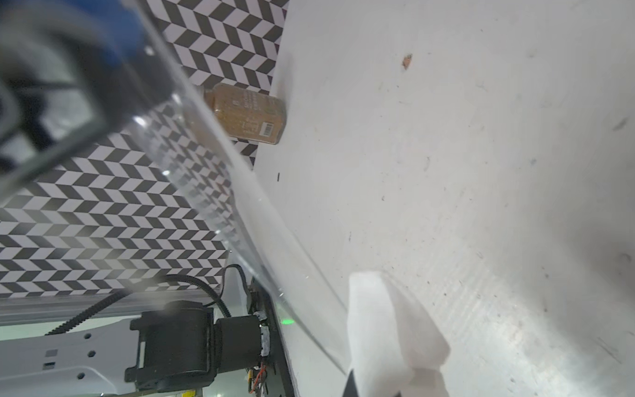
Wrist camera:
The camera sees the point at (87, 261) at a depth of 66.5cm.
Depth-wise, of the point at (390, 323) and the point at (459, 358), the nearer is the point at (390, 323).
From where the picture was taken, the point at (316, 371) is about 29.5cm away.
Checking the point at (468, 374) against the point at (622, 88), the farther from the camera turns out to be the point at (468, 374).
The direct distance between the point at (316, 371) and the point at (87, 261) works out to 58.2cm.
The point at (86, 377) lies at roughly 31.7cm from the camera.
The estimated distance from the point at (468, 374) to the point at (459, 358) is 0.8cm.
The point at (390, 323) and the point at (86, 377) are 35.9cm apart.
